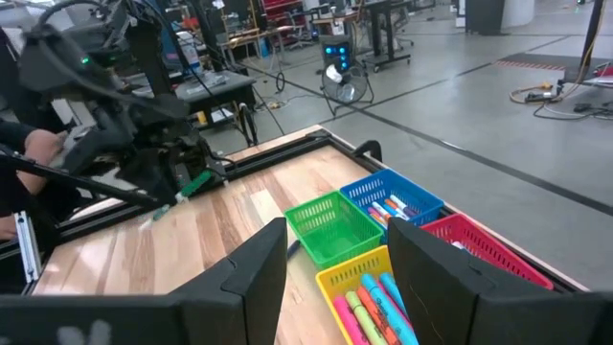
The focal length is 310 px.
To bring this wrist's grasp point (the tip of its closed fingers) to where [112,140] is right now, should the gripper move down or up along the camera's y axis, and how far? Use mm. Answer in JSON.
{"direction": "up", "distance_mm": 58}

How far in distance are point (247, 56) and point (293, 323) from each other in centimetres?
525.4

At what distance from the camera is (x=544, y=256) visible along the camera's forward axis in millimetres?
1421

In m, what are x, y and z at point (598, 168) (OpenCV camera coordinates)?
(1.768, -0.032, 1.865)

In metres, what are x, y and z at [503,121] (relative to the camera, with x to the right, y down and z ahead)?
(1.664, -0.443, 2.612)

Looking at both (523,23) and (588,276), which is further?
(523,23)

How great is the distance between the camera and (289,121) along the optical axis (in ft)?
11.91

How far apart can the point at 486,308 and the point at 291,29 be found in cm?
535.1

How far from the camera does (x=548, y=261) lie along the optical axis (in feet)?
4.59

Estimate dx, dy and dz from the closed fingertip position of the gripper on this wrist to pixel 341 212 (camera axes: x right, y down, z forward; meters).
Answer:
(0.052, 0.053, 0.465)

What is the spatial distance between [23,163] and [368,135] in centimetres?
257.1

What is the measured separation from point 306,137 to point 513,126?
2.33 m

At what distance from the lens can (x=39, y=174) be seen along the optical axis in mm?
636

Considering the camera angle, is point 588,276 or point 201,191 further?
point 588,276

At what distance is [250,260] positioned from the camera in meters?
0.07

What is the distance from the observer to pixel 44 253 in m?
0.68

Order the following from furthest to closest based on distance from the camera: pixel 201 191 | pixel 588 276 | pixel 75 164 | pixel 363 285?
pixel 588 276 → pixel 201 191 → pixel 363 285 → pixel 75 164

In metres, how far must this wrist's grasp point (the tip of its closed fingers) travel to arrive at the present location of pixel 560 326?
0.07

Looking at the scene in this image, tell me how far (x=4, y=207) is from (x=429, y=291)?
2.847 feet

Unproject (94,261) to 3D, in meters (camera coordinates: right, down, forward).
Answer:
(-0.437, 0.180, 0.629)

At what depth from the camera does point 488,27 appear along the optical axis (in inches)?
186.13

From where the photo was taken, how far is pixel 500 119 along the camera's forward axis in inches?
104.60

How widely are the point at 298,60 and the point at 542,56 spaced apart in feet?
11.38

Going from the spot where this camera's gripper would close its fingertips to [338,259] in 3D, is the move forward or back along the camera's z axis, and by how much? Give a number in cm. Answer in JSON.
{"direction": "forward", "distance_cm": 32.6}

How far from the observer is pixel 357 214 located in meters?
0.51

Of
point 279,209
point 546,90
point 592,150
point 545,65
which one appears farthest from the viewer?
point 545,65

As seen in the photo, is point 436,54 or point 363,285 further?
point 436,54
